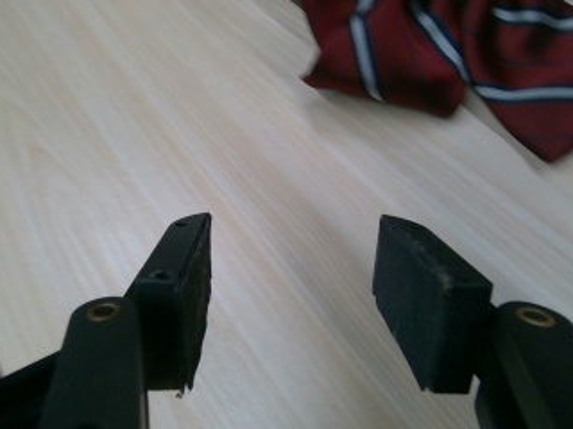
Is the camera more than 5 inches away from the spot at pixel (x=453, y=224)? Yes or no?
yes
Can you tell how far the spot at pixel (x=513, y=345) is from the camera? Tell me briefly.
2.5 inches.
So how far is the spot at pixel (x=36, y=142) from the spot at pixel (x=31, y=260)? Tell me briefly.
2.7 inches or so.
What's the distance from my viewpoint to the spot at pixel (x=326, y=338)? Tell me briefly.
The camera is 6.2 inches from the spot at pixel (x=326, y=338).
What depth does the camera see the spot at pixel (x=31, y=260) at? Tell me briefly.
The spot at pixel (x=31, y=260) sits about 7.5 inches away.
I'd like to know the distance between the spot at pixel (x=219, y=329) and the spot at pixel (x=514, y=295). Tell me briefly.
~4.6 inches
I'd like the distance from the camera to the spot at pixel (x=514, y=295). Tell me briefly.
That's 5.9 inches.
